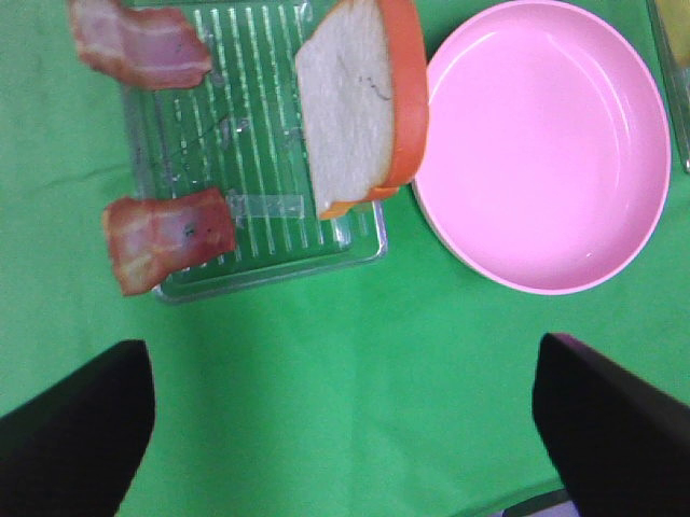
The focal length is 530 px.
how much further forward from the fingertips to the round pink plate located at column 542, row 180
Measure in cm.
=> Around 28.6 cm
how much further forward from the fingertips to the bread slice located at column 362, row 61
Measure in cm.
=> Around 16.9 cm
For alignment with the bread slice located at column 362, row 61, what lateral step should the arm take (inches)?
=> 0.5 in right
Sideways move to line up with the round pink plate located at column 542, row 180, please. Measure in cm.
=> 15.4 cm right
